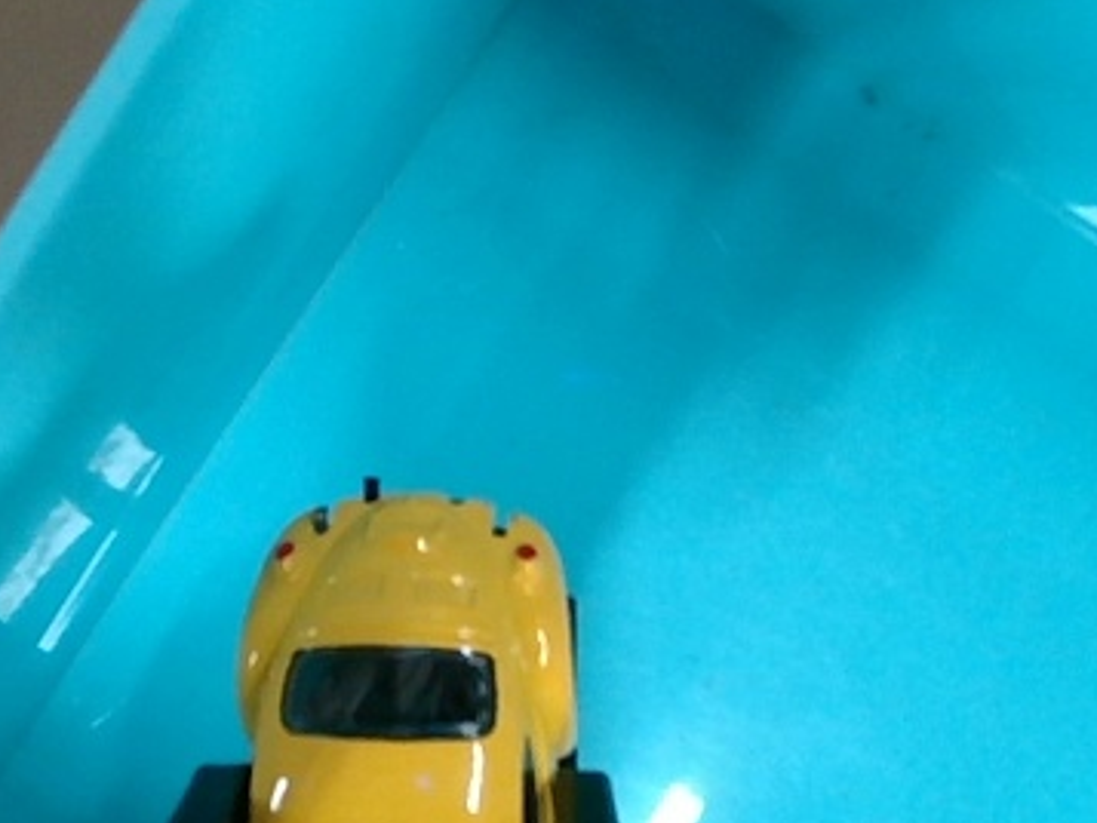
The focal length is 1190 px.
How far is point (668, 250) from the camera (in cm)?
22.0
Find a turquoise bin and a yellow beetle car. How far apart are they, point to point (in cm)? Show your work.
Turquoise bin: pixel (818, 133), depth ≈ 21.6 cm
Yellow beetle car: pixel (407, 646), depth ≈ 13.8 cm
Gap across the image ≈ 10.4 cm
Depth gap = 21.6 - 13.8 = 7.8 cm
Straight-line distance = sqrt(gap across the image^2 + depth gap^2) = sqrt(10.4^2 + 7.8^2) = 13.0 cm
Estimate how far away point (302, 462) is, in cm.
22.6
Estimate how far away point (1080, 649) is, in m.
0.218
